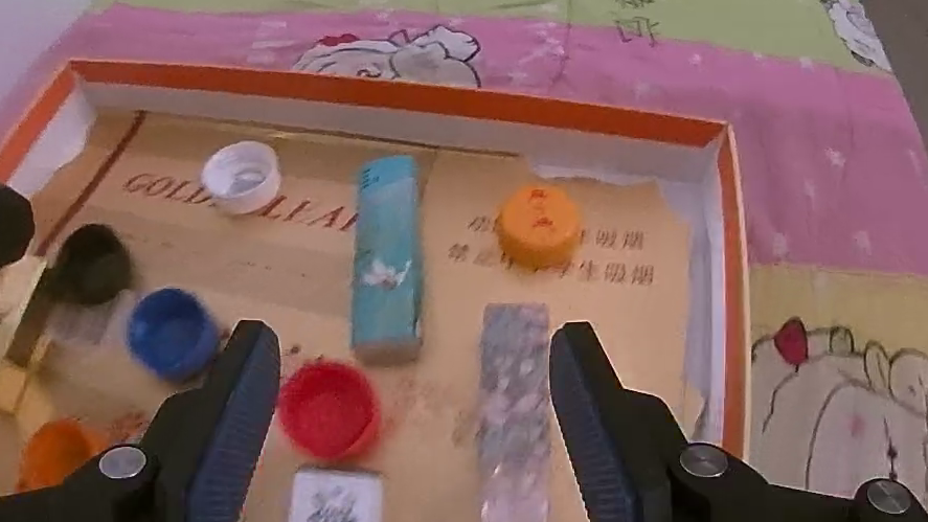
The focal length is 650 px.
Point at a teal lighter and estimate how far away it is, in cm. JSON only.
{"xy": [390, 258], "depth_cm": 21.1}
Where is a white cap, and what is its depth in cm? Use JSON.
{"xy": [241, 177], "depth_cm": 25.2}
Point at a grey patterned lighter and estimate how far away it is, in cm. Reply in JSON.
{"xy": [516, 436], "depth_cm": 16.3}
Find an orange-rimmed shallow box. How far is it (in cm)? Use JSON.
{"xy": [390, 93], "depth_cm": 24.8}
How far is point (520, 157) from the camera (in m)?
0.25
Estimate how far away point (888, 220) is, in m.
0.22
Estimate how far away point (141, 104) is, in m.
0.29
